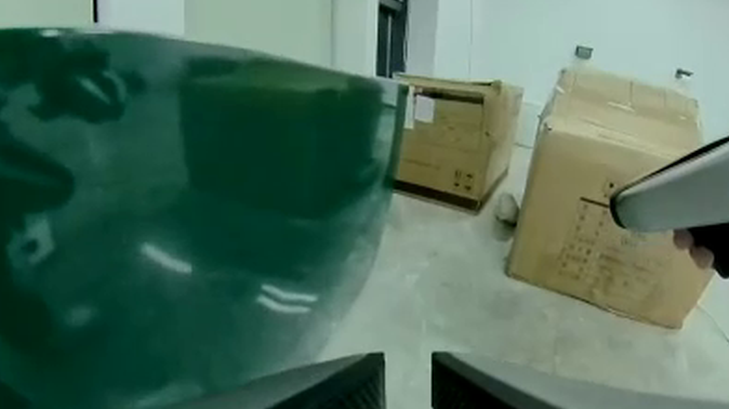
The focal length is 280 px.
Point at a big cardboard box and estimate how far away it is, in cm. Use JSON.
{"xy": [460, 127], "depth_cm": 102.7}
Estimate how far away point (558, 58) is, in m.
2.424
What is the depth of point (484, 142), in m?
1.009
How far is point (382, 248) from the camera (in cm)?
90.7
